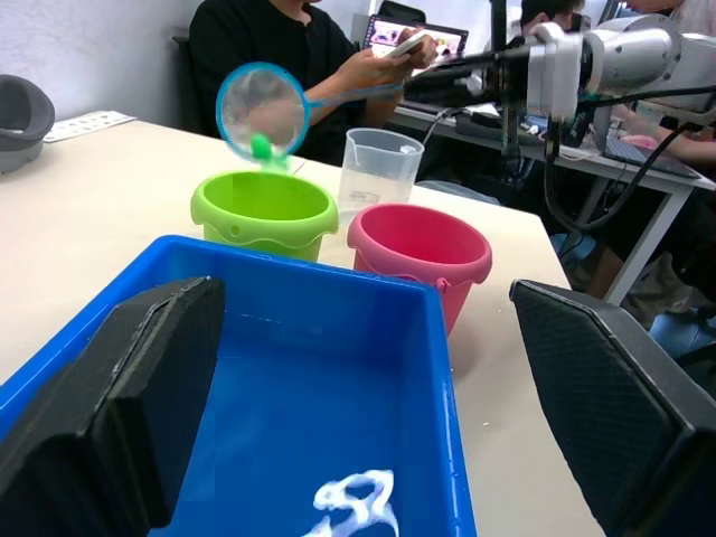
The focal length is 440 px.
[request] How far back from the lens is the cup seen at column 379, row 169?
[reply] 54.3 cm
